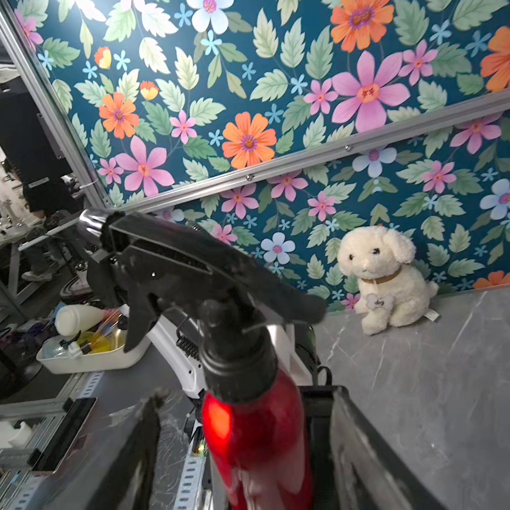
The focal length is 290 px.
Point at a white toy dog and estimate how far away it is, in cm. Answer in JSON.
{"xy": [376, 252], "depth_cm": 60.3}
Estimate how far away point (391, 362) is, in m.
0.593
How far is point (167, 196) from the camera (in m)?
0.683
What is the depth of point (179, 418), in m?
0.639
